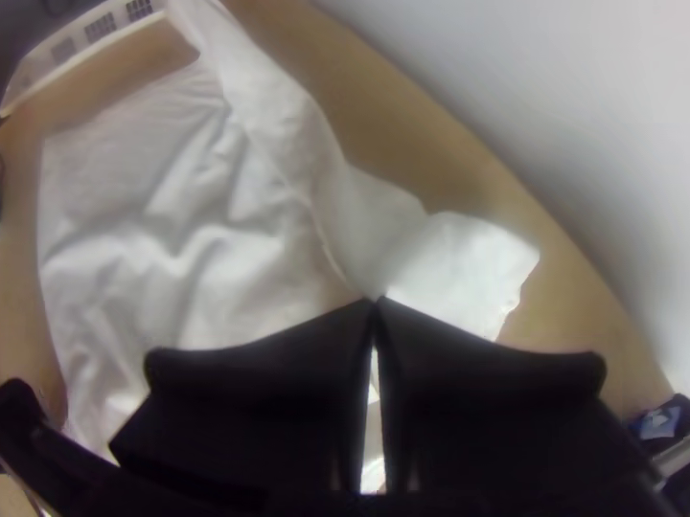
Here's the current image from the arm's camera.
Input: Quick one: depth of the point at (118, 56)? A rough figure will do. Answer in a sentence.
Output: The depth is 16 inches.
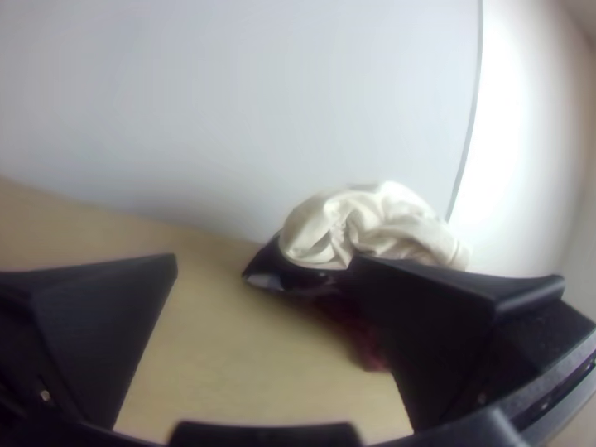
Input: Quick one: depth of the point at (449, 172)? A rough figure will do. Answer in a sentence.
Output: The depth is 29 inches.
